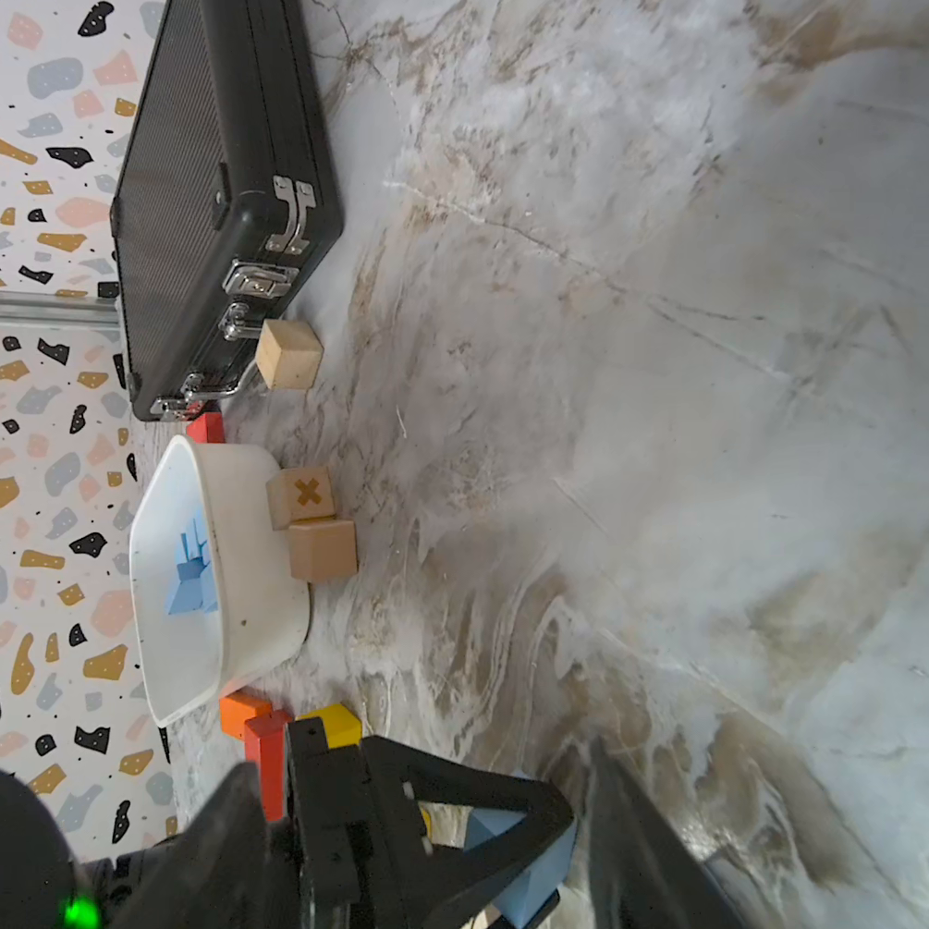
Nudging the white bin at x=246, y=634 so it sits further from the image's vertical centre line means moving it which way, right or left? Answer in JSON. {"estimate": "left"}
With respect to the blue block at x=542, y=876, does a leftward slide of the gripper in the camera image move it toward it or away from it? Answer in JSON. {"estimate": "away from it"}
